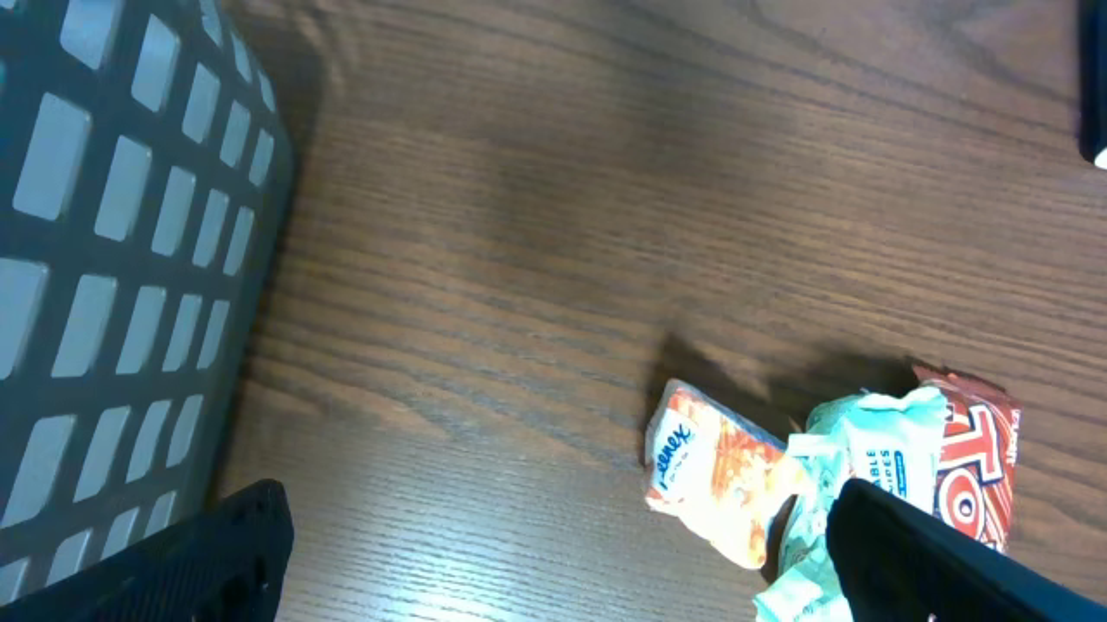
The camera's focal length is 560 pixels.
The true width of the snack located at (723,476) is 0.057 m.
